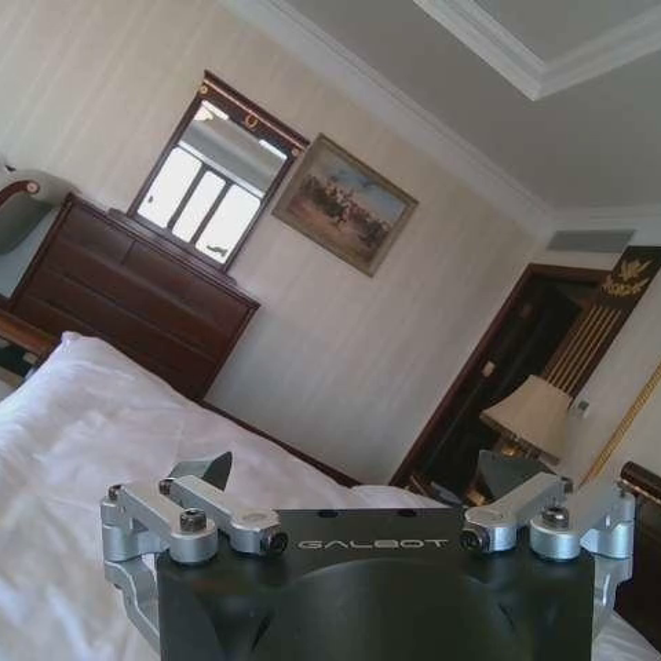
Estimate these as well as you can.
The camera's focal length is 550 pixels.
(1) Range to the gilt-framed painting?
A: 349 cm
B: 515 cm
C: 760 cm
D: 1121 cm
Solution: A: 349 cm
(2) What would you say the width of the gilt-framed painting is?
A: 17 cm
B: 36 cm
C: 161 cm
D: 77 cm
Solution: D: 77 cm
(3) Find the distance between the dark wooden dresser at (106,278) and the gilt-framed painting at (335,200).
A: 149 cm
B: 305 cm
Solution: A: 149 cm
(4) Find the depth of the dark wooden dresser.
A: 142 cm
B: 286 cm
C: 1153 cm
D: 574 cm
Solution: B: 286 cm
